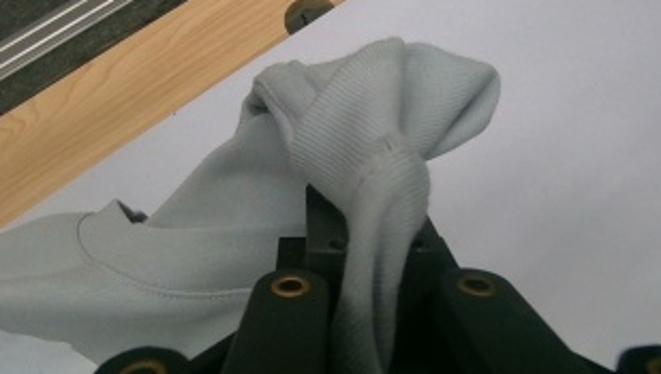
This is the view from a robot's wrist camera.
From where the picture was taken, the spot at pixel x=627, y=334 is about 32.4cm away.
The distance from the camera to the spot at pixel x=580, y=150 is 36.3cm.
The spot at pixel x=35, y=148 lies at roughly 36.3cm from the camera.
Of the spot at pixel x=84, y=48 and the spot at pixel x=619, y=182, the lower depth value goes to the spot at pixel x=619, y=182.
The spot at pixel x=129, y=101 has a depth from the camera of 37.9cm.
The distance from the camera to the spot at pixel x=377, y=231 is 7.9cm.
